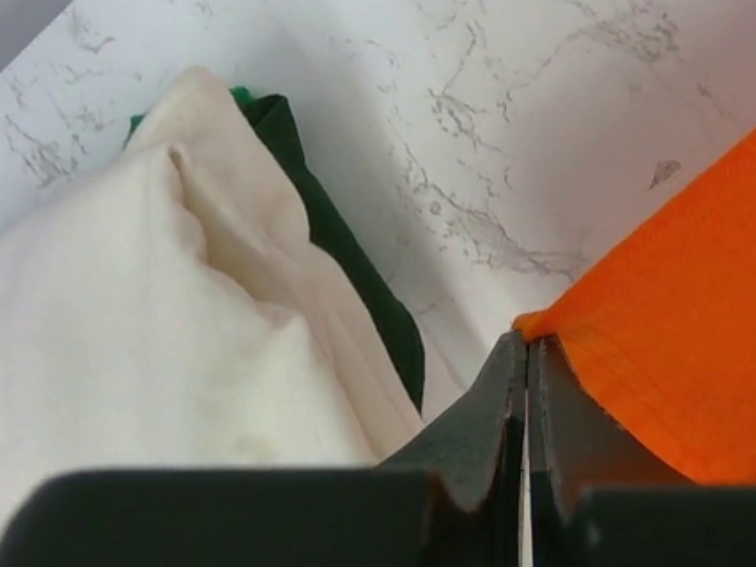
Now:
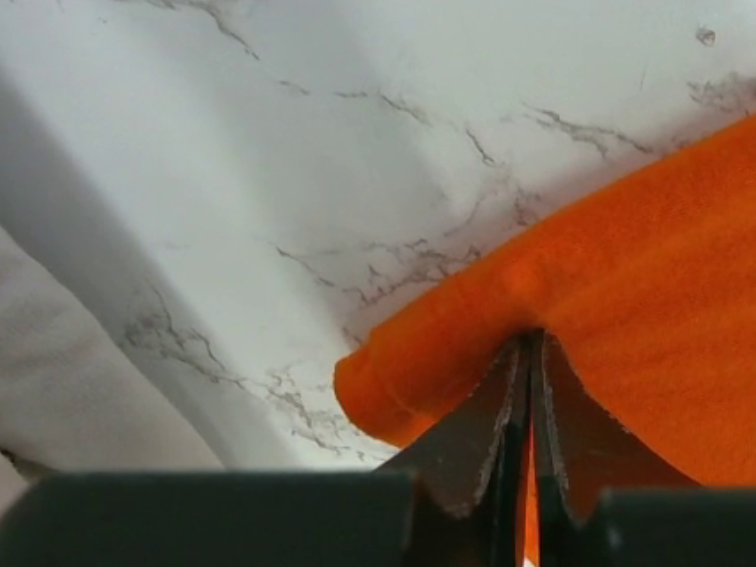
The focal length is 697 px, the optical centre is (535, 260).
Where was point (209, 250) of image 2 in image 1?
hidden
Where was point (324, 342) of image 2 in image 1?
hidden
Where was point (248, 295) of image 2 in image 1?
hidden
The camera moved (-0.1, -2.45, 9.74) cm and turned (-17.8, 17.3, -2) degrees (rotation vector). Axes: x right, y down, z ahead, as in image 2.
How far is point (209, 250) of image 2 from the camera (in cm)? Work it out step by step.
Match in image 1: hidden, so can't triangulate
Depth by eye: about 14.0 cm
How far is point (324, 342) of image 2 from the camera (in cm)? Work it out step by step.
Match in image 1: hidden, so can't triangulate
Depth by eye: about 15.1 cm
